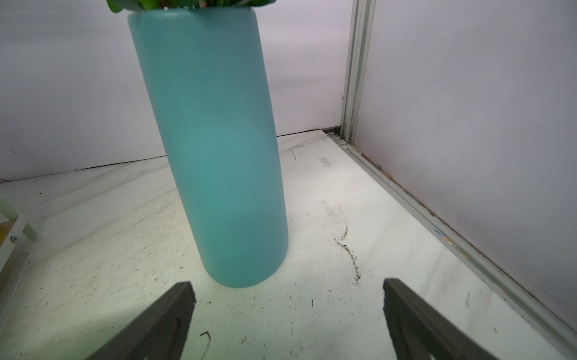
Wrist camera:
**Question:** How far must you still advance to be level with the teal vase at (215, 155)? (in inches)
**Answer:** approximately 2.2 inches

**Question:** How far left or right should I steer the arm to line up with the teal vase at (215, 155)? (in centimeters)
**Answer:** left: 4.5 centimeters

